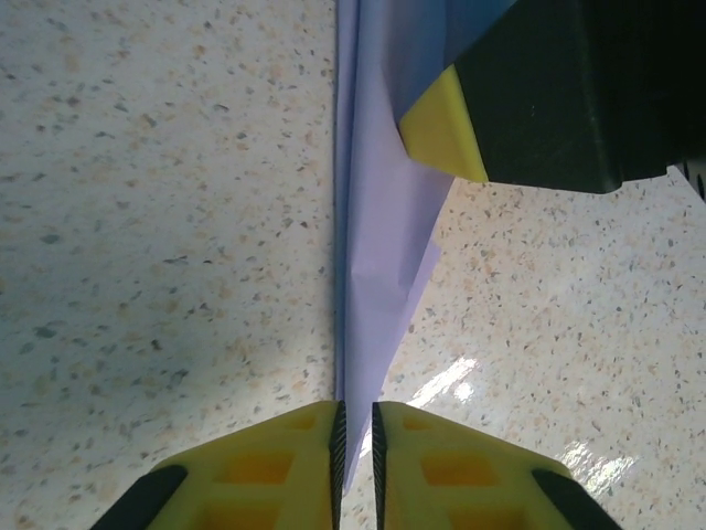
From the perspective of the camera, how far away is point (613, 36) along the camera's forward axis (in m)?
0.094

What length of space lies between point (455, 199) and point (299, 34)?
0.268 ft

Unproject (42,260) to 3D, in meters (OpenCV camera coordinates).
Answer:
(-0.088, -0.001, 0.121)

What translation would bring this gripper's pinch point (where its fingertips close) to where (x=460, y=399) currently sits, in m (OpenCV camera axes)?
(0.040, 0.017, 0.071)

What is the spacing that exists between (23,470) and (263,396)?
0.067m

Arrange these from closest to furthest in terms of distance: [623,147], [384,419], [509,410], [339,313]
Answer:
1. [384,419]
2. [623,147]
3. [339,313]
4. [509,410]

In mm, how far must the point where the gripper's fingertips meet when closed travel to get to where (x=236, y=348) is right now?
59

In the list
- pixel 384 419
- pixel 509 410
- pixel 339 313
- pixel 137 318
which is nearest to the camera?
pixel 384 419

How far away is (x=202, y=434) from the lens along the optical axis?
0.133 metres

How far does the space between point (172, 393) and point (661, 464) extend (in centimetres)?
21.8

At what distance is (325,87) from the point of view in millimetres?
151

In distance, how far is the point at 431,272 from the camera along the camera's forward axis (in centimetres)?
16.2

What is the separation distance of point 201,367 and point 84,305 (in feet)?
0.125

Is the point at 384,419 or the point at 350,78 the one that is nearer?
the point at 384,419

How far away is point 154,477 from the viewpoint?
0.061m

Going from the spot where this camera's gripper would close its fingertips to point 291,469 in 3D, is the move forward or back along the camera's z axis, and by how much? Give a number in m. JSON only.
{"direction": "back", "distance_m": 0.030}

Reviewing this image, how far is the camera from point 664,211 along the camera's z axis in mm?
206

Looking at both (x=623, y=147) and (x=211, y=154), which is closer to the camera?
(x=623, y=147)

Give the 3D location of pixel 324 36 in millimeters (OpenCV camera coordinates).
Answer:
(-10, -80, 151)

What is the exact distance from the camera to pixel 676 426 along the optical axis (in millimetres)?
203

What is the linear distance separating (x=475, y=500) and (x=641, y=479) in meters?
0.193

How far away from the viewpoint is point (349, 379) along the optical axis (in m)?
0.147

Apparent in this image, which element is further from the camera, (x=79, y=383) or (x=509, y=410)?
(x=509, y=410)

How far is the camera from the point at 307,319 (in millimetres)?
146

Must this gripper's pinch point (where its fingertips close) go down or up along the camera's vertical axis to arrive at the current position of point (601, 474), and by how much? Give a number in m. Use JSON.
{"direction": "down", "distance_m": 0.058}

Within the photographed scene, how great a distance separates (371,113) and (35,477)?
0.496ft

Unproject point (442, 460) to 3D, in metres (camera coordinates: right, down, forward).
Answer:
(0.015, 0.032, 0.069)
